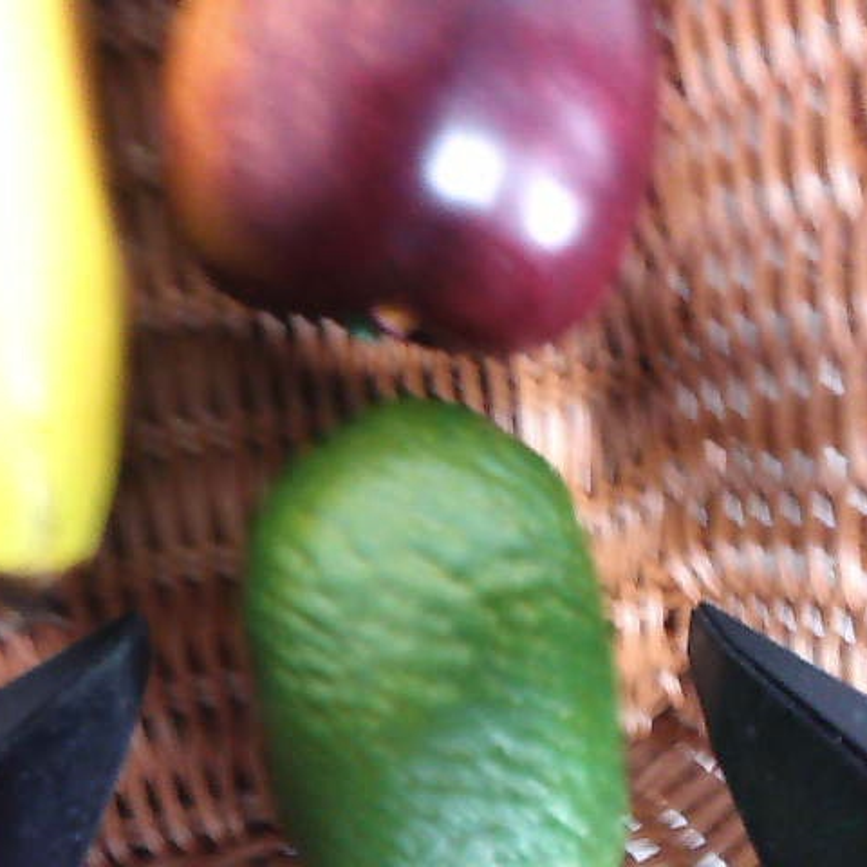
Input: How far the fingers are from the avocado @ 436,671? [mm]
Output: 20 mm
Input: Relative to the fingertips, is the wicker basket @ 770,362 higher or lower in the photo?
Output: higher
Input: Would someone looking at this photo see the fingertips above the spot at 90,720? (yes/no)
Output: yes
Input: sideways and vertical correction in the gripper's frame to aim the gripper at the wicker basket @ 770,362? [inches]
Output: right by 2.2 in, up by 1.4 in
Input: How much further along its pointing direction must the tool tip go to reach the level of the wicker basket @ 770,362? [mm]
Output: 25 mm
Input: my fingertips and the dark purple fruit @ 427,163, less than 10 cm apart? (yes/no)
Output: yes
